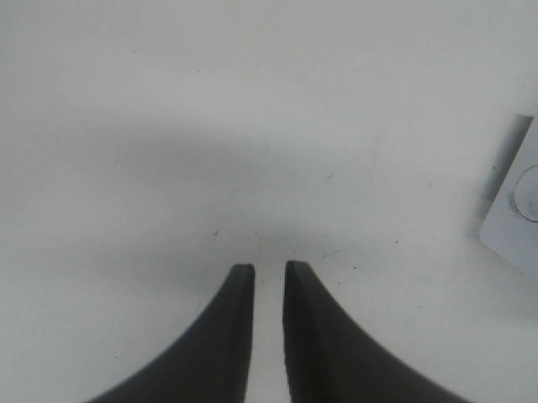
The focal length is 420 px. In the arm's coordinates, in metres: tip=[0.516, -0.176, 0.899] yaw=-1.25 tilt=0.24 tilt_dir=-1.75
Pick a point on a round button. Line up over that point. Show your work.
Round button: pixel (525, 195)
Where the gripper would land: (214, 130)
Gap right in the picture ~ 0.186 m
Gap up in the picture ~ -0.042 m
Picture right, in the arm's axes = (cos(yaw), sin(yaw)) = (cos(-1.25), sin(-1.25)) = (0.315, -0.949)
Picture up, in the arm's axes = (-sin(yaw), cos(yaw)) = (0.949, 0.315)
Move = gap right * picture right + gap up * picture up = 0.186 * (0.315, -0.949) + (-0.042) * (0.949, 0.315) = (0.019, -0.190) m
New position = tip + move = (0.516, -0.176) + (0.019, -0.190) = (0.535, -0.366) m
Length of the move = sqrt(0.019**2 + (-0.190)**2) = 0.191 m
Lined up already (within 0.02 m)? 0.191 >= 0.02, so no
